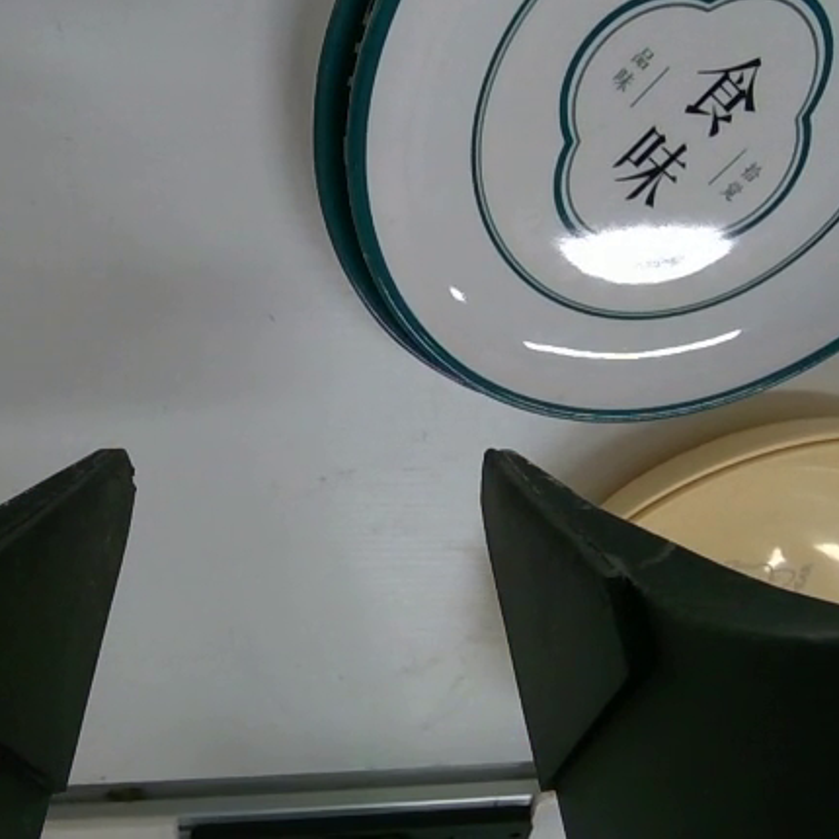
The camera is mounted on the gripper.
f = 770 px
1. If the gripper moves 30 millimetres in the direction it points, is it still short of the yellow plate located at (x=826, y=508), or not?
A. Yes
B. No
A
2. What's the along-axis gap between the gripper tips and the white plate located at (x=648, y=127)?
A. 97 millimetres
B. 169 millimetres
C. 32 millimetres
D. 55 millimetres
A
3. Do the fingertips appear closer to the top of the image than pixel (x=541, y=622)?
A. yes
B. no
A
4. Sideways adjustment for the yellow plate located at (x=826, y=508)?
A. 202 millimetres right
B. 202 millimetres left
A
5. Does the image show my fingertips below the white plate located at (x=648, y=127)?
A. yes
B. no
A
